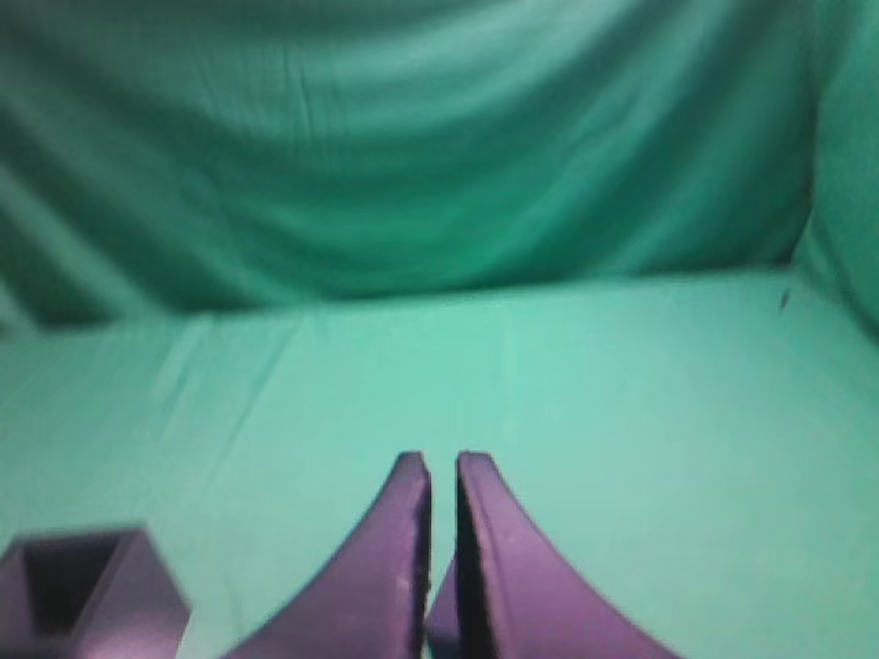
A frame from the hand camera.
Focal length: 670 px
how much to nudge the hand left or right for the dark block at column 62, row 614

0.217 meters to the left.

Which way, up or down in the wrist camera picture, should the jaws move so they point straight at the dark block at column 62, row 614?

Down.

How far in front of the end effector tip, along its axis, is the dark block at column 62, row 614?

0.194 meters.

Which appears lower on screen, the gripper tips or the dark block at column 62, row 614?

The dark block at column 62, row 614.

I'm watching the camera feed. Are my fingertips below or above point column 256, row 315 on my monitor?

Below.

